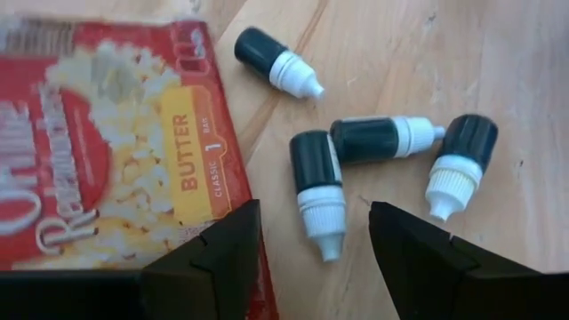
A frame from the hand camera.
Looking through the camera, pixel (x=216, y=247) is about 6.8 cm away.
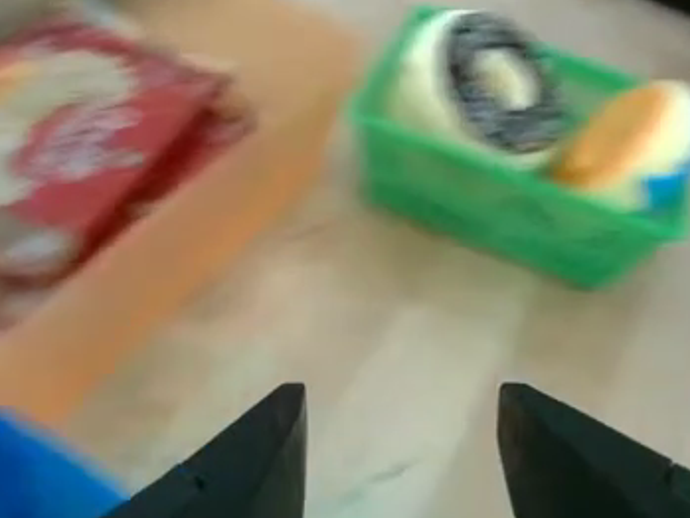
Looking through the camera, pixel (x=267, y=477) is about 7.3 cm away.
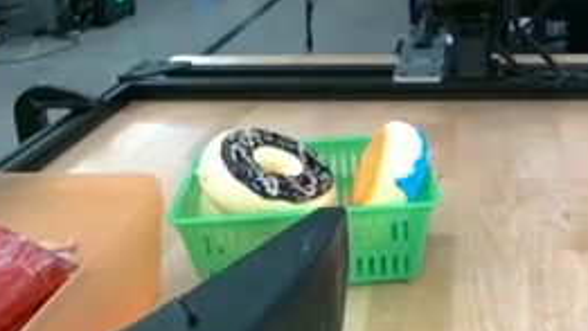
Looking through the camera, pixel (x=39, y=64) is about 429.4 cm away.
